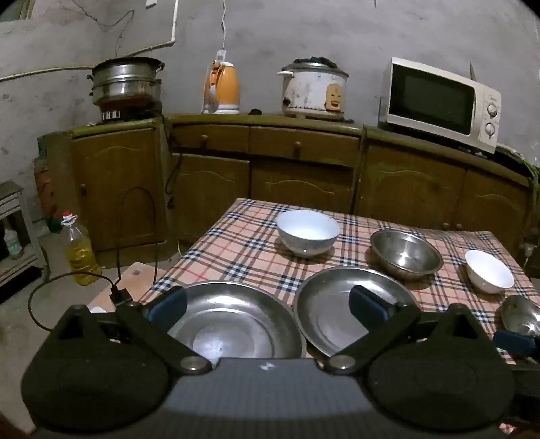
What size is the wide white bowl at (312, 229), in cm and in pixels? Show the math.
Physical size ≈ 12.4 cm
Opposite edges: (278, 233), (339, 233)
Size in the image = 339 − 278 = 61 px
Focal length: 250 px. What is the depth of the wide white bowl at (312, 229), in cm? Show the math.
Depth = focal length × physical size ÷ size in the image = 250 × 12.4 ÷ 61 = 50.8 cm
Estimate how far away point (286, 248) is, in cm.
54.4
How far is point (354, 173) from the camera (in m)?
0.805
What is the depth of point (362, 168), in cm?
78.4
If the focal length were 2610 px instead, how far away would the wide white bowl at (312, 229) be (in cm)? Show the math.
Depth = focal length × physical size ÷ size in the image = 2610 × 12.4 ÷ 61 = 530.6 cm
